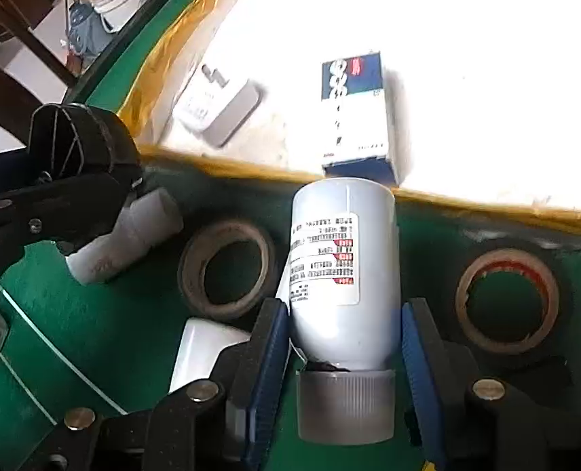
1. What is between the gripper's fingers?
A white bottle with a grey cap
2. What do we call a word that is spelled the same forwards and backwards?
It is called a palindrome.
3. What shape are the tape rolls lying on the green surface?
Round rings
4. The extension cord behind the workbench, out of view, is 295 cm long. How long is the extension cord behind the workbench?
295 cm
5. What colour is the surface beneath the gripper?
Green with some white lines
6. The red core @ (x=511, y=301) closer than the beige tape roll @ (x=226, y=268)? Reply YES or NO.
YES
